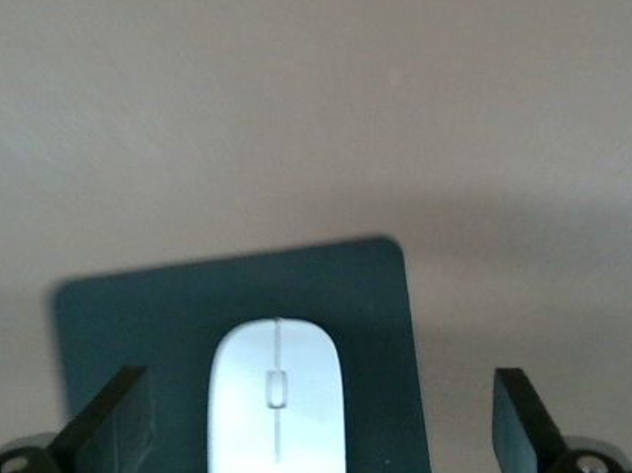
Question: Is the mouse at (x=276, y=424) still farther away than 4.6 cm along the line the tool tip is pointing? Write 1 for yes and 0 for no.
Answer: 1

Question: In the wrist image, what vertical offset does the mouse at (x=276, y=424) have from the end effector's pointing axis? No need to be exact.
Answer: Moving 5 cm down aligns it.

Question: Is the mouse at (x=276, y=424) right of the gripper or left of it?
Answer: That's left.

